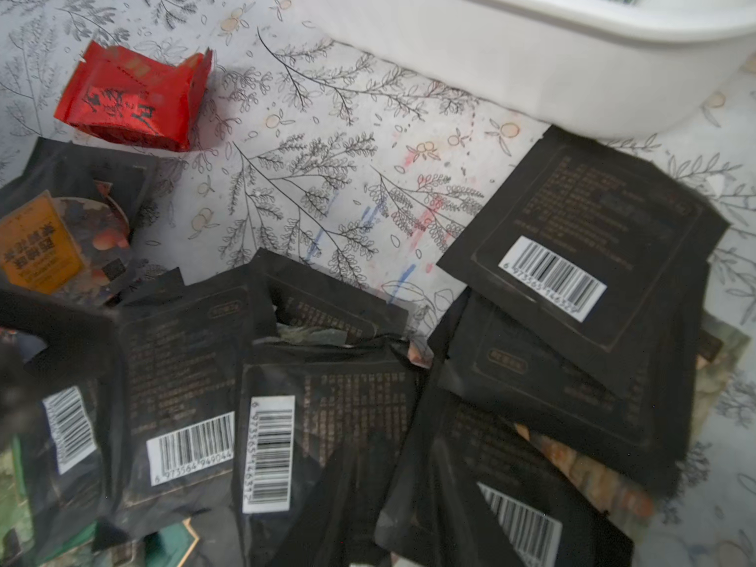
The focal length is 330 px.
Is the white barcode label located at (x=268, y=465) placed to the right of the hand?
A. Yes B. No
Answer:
B.
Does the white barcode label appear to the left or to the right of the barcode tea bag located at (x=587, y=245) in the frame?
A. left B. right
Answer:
A.
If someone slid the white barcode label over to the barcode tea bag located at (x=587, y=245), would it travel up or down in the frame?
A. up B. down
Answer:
A.
